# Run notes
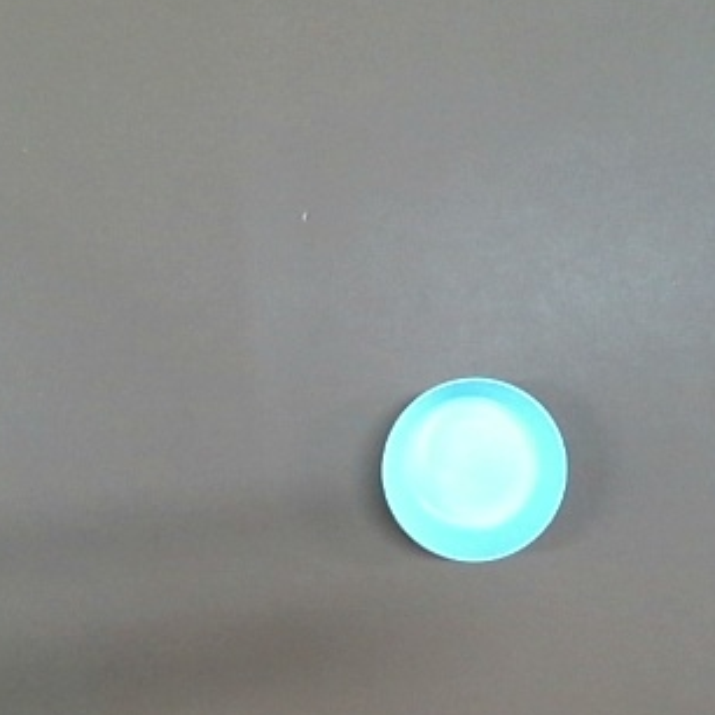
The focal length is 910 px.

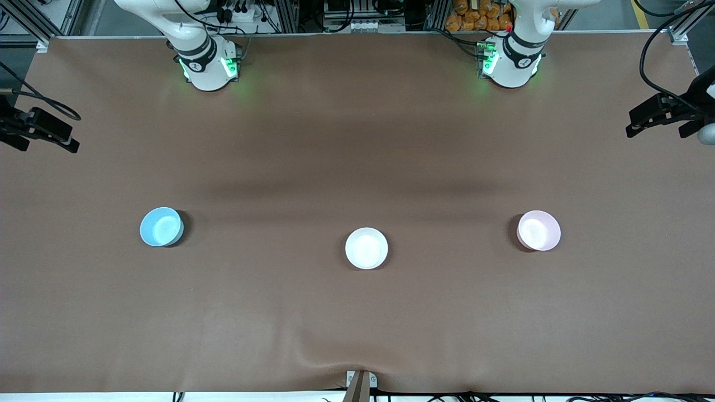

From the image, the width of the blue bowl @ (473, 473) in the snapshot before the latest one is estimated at 5.0 inches.
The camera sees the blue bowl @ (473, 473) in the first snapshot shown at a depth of 24.7 inches.
